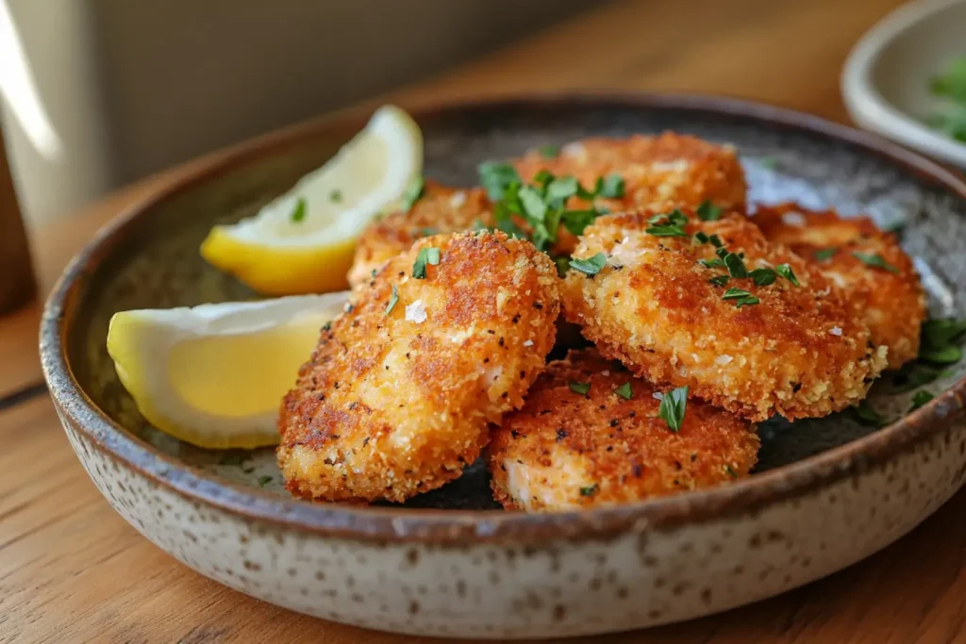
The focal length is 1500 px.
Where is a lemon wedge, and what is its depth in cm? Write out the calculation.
Location: (217, 364)
Endpoints: (123, 384), (341, 310)
Apparent span = √((341 − 123)² + (384 − 310)²) = 230 px
Physical span ≈ 5.7 cm
Distance from the camera = focal length × physical span / apparent span = 1500 × 5.7 / 230 = 37.2 cm
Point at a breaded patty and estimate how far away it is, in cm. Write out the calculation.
Location: (717, 320)
Endpoints: (574, 255), (874, 377)
Apparent span = √((874 − 574)² + (377 − 255)²) = 324 px
Physical span ≈ 7.3 cm
Distance from the camera = focal length × physical span / apparent span = 1500 × 7.3 / 324 = 33.8 cm
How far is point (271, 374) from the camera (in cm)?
38.0
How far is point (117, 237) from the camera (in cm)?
41.2
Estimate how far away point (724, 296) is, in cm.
34.3
